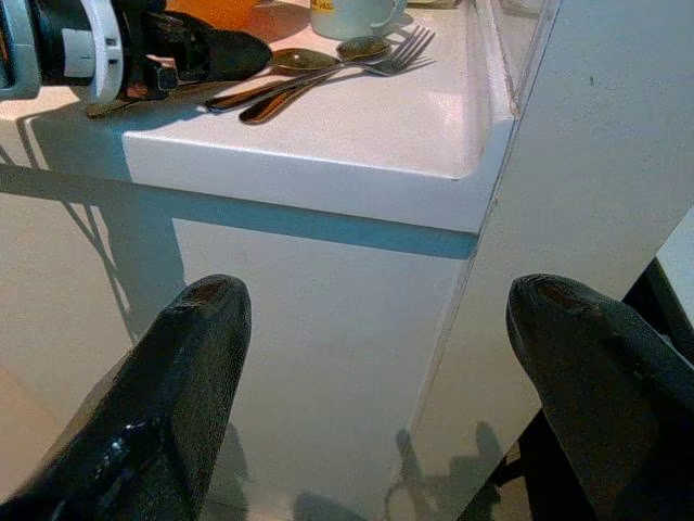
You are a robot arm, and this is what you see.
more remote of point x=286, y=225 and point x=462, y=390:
point x=462, y=390
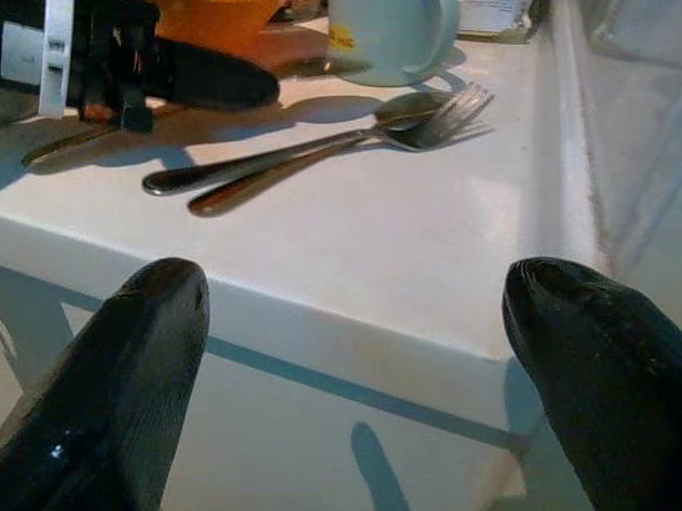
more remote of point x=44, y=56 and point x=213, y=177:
point x=213, y=177
